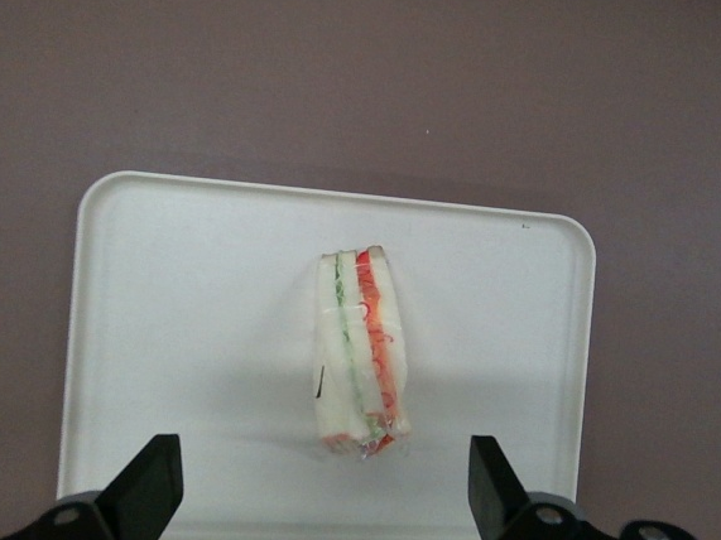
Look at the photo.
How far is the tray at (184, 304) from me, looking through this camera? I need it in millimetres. Roughly 347 millimetres.
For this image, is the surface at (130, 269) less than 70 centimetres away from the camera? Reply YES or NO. YES
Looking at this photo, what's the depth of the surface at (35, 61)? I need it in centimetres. Estimated at 34.2 centimetres.
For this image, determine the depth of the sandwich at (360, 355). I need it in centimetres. Approximately 29.4 centimetres.
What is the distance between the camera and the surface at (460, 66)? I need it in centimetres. I'd say 37.7 centimetres.
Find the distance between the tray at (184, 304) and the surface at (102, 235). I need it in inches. I'd say 2.9 inches.
